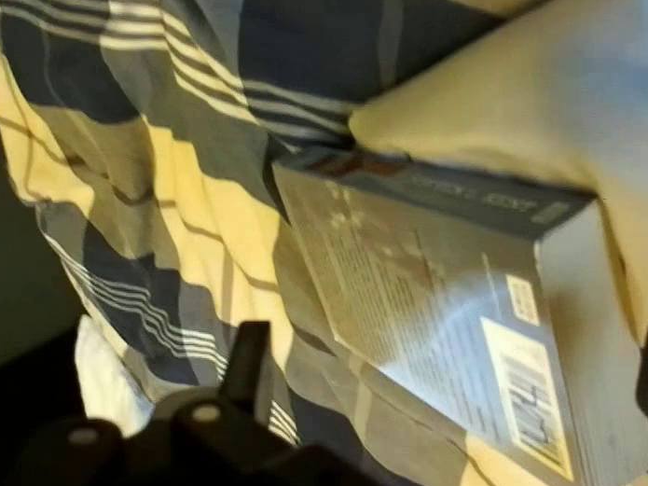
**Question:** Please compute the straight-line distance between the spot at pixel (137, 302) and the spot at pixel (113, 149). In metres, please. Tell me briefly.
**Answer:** Around 0.202 m.

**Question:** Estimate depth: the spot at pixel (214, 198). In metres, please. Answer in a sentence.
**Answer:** The camera is 0.442 m from the spot at pixel (214, 198).

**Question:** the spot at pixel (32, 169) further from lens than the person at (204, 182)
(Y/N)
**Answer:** This photo doesn't show any person.

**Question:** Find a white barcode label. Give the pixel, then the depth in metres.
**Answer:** (526, 396), 0.219 m

